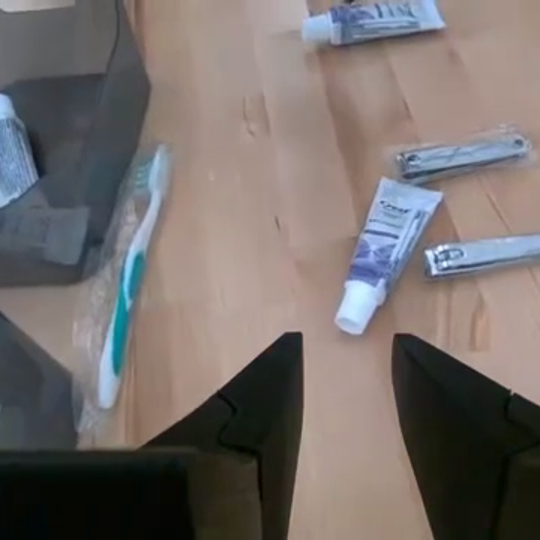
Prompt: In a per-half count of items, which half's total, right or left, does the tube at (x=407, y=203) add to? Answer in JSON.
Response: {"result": "right"}

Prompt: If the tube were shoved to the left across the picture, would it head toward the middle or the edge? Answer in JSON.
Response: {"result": "the middle"}

